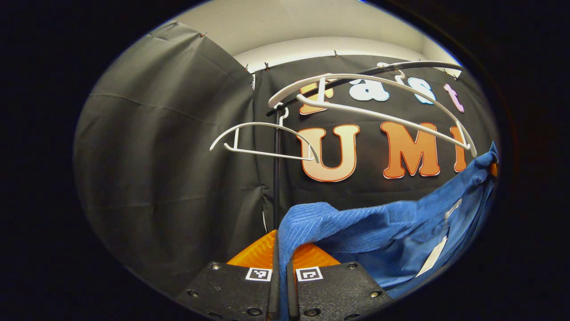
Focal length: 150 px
How much is the distance from the surface at <252, 250> to the surface at <366, 118>? No need to be exact. Write numbers in words.
seventy-three centimetres

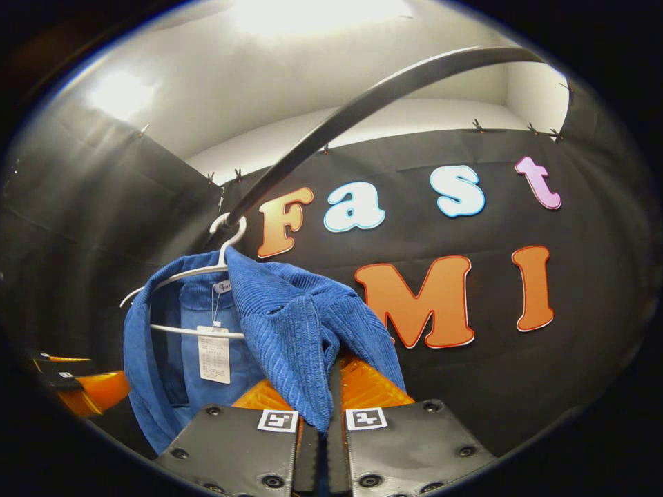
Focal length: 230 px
How much is the distance from the jacket seen at <297, 338> to the rail seen at <359, 114>? No need to be exact. Write numbers in words.
seventeen centimetres

